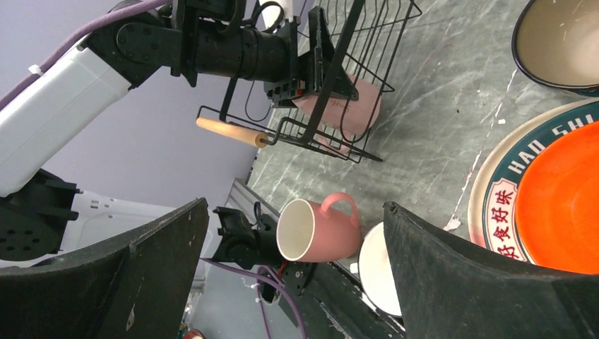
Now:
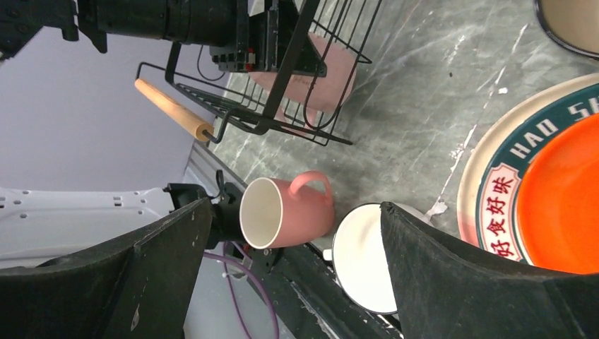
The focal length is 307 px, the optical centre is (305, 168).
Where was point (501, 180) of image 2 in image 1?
[503, 193]
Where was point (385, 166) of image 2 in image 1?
[405, 190]
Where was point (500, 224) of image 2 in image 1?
[505, 231]
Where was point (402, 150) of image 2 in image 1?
[419, 175]
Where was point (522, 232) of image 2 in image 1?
[523, 236]
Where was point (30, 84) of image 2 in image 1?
[111, 127]
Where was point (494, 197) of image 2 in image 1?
[498, 207]
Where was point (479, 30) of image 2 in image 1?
[479, 75]
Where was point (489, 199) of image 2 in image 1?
[493, 209]
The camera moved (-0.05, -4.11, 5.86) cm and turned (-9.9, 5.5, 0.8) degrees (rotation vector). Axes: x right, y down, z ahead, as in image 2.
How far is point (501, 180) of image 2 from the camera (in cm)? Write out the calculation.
Same point in image 1: (503, 193)
Lens distortion: small
Without the rotation = (503, 193) rotated by (9.9, -5.5, -0.8) degrees = (464, 137)
Parallax in y = 137 - 180 = -43 px
Pixels from centre = 137 - 168 = -31 px
Depth = (focal length * move down - pixels from centre * move ahead) / parallax = (307 * (-4.11) - (-31) * 5.86) / (-43) = (-1261.77 - (-181.66)) / (-43) = -1080.11 / (-43) = 25.1 cm
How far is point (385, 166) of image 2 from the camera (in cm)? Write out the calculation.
Same point in image 1: (405, 190)
Lens distortion: small
Without the rotation = (405, 190) rotated by (9.9, -5.5, -0.8) degrees = (373, 136)
Parallax in y = 136 - 166 = -30 px
Pixels from centre = 136 - 168 = -32 px
Depth = (focal length * move down - pixels from centre * move ahead) / parallax = (307 * (-4.11) - (-32) * 5.86) / (-30) = (-1261.77 - (-187.52)) / (-30) = -1074.25 / (-30) = 35.8 cm
